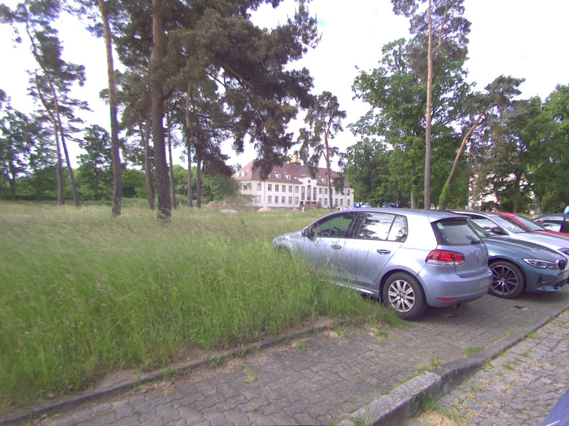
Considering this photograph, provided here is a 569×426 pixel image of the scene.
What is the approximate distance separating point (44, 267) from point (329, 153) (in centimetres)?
6337

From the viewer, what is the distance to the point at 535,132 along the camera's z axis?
54.6 meters

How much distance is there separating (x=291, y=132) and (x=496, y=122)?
153 ft

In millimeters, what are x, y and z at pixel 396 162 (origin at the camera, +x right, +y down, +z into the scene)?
(17778, -7688, 54828)

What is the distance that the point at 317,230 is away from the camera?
531cm

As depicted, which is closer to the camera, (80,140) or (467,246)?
(467,246)

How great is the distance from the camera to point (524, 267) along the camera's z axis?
19.5 ft

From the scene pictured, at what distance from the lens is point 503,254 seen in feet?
21.2

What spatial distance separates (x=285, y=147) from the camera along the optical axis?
10225 millimetres

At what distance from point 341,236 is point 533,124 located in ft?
202

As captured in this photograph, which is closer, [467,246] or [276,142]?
[467,246]

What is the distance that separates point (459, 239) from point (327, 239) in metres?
1.86

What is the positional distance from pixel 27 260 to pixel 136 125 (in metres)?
5.45

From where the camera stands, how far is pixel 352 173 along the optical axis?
76882 millimetres

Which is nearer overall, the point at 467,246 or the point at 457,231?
the point at 467,246

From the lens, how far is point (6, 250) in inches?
126

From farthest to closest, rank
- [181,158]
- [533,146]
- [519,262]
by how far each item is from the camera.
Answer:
[533,146]
[181,158]
[519,262]

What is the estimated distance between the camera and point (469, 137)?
163 ft

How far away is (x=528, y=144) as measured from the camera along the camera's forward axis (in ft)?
180

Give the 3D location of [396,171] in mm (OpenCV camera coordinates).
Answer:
(17862, -6333, 55172)

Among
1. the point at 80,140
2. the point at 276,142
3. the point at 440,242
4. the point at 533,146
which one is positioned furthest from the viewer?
the point at 533,146

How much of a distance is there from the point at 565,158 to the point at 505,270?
7228 cm

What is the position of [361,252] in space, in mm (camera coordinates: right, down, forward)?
(1145, 560, 5160)
